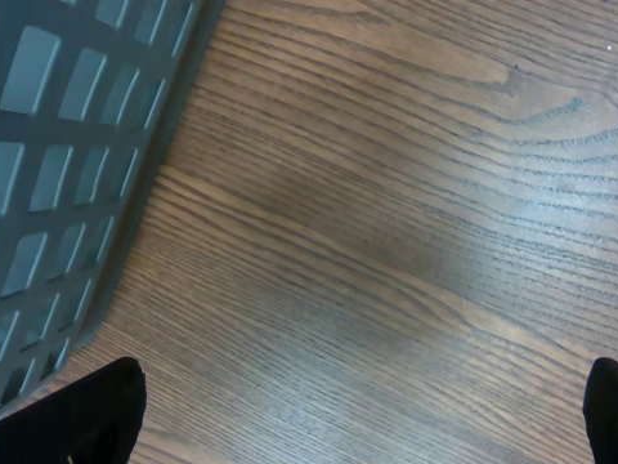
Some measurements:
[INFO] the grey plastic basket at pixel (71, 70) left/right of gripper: Left.
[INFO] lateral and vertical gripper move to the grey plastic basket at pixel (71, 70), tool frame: Left: 10 centimetres and up: 6 centimetres.
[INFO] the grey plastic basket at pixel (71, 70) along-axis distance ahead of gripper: 8 centimetres.
